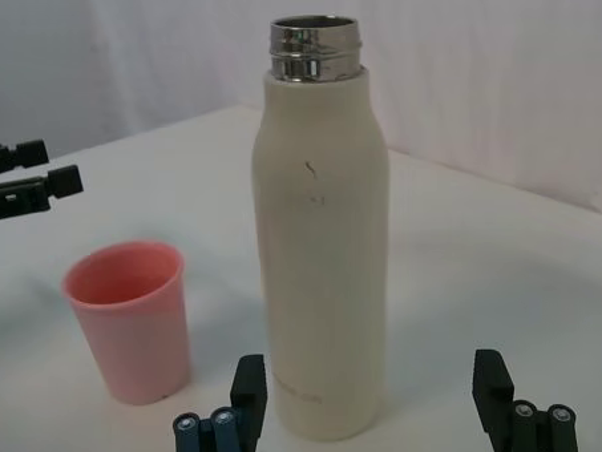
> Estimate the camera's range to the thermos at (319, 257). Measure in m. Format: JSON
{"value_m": 0.241}
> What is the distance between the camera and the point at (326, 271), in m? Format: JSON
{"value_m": 0.246}
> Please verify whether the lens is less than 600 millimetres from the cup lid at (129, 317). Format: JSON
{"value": true}
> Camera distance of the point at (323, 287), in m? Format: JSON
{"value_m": 0.250}
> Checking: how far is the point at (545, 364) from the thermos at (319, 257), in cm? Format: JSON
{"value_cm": 20.0}
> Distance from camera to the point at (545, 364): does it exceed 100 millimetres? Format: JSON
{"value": true}
